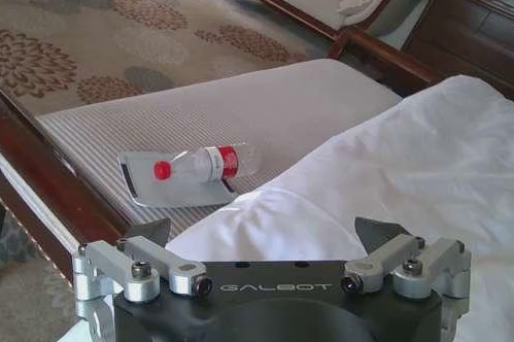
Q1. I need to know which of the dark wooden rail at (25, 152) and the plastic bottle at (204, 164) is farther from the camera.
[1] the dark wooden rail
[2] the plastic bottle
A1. [2]

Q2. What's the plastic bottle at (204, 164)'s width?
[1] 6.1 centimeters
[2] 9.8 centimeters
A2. [1]

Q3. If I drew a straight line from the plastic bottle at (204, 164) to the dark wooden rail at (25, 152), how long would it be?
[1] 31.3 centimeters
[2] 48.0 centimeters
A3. [1]

